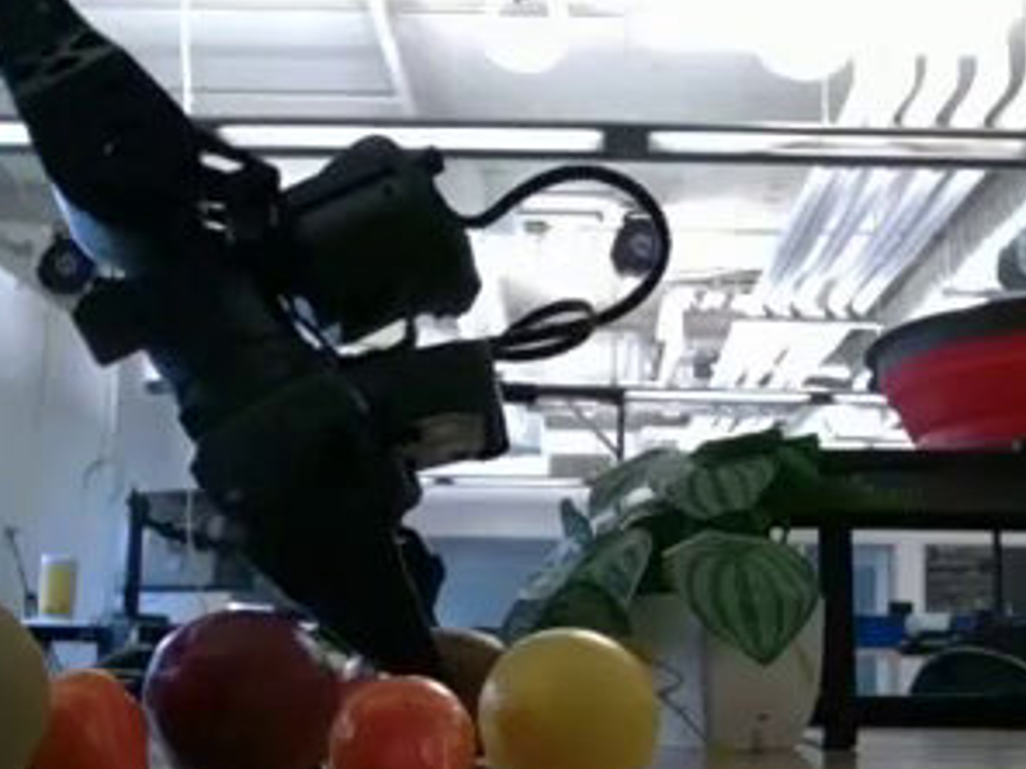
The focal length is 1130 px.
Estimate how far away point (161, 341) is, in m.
0.43
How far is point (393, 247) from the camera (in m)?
0.45
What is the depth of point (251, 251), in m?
0.45
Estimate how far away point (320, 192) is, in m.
0.46
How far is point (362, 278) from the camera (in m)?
0.45
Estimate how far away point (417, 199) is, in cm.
45.3
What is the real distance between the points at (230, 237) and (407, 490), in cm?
16.3
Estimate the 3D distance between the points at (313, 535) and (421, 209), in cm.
15.8
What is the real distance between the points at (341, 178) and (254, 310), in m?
0.08
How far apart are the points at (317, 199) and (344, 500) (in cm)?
16.5
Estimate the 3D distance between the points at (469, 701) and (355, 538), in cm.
9.5
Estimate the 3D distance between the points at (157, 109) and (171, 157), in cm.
1.9
